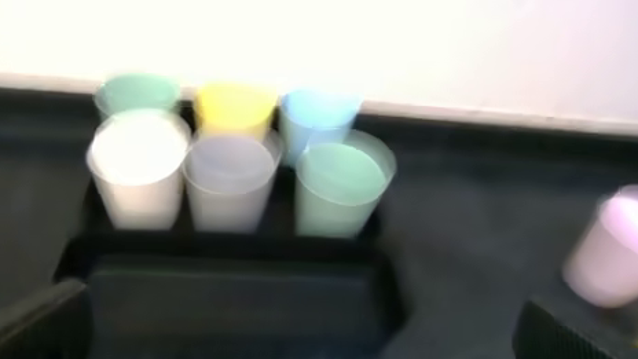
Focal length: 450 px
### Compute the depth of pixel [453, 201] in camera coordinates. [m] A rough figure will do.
0.53 metres.

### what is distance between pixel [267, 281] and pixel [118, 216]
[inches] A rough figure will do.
6 inches.

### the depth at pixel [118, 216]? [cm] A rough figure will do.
36 centimetres.

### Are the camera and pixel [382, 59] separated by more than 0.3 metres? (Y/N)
Y.

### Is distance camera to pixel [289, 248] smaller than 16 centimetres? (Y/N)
N.

